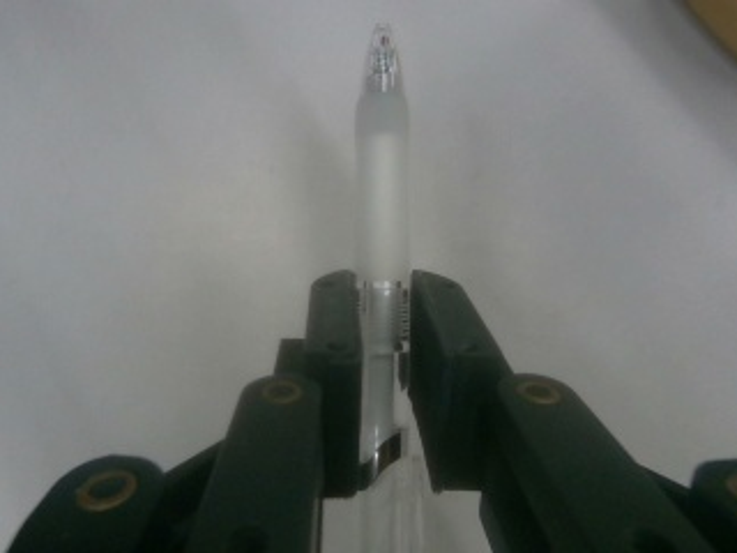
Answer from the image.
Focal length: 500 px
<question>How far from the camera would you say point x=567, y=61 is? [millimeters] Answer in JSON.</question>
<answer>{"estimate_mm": 157}</answer>
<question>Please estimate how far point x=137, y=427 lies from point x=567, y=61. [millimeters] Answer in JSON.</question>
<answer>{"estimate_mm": 168}</answer>
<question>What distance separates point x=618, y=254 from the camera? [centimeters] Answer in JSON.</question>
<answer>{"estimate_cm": 14.6}</answer>
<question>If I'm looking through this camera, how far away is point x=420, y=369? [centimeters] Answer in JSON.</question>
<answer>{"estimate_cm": 8.4}</answer>
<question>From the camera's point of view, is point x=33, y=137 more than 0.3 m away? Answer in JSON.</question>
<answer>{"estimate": false}</answer>
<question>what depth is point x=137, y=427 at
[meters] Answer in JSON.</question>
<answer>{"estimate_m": 0.137}</answer>
